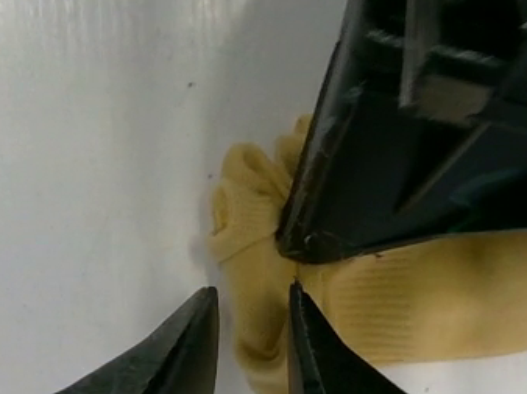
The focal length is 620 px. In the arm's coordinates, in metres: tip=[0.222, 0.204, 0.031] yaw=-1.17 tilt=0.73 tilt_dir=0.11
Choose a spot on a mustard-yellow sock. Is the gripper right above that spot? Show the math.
Mustard-yellow sock: pixel (473, 295)
Spot straight below the gripper: (245, 296)
Offset right in the picture ≈ 0.066 m
Offset up in the picture ≈ -0.005 m
Picture right, in the arm's axes = (cos(yaw), sin(yaw)) = (cos(-1.17), sin(-1.17)) = (0.390, -0.921)
Picture up, in the arm's axes = (-sin(yaw), cos(yaw)) = (0.921, 0.390)
Move = offset right · picture right + offset up · picture up = 0.066 · (0.390, -0.921) + (-0.005) · (0.921, 0.390) = (0.021, -0.063) m
Target = tip + move = (0.222, 0.204) + (0.021, -0.063) = (0.243, 0.141) m
Distance to move = √(0.021² + (-0.063)²) = 0.066 m
Lined up (within 0.02 m)? 0.066 ≥ 0.02, so no
